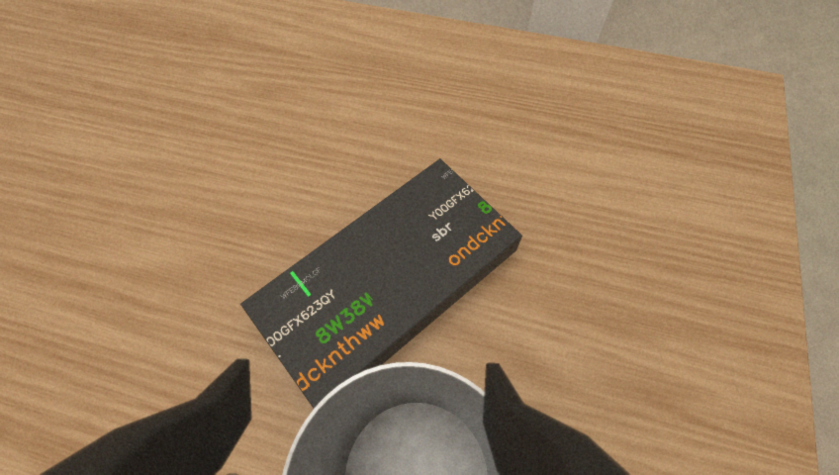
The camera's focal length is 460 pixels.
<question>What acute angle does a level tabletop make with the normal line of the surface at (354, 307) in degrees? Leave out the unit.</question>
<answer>90</answer>
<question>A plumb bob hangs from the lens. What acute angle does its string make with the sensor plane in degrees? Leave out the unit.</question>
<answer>64</answer>
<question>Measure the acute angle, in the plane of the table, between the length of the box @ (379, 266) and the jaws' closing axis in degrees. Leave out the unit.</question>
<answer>41</answer>
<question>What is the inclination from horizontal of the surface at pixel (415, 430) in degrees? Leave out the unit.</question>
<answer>0</answer>
